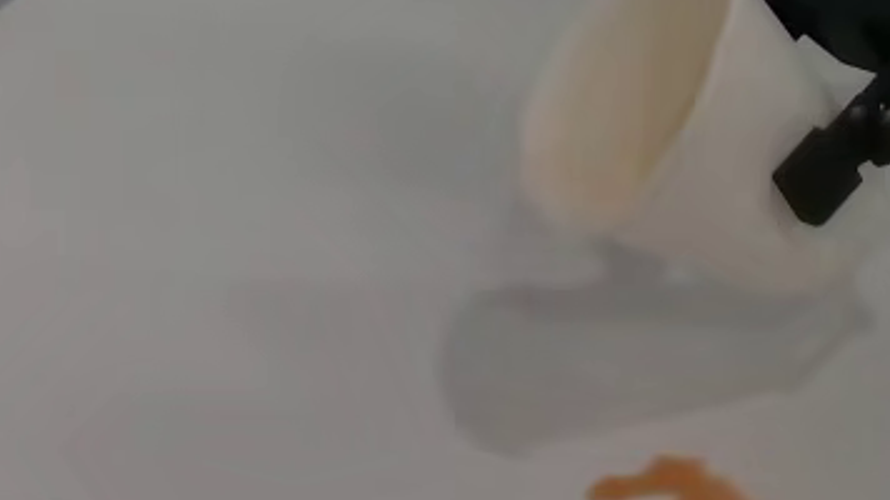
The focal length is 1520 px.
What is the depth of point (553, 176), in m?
0.413
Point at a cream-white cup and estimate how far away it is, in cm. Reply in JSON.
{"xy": [701, 133], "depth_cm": 37.3}
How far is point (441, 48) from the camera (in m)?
0.602
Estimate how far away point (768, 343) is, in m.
0.451
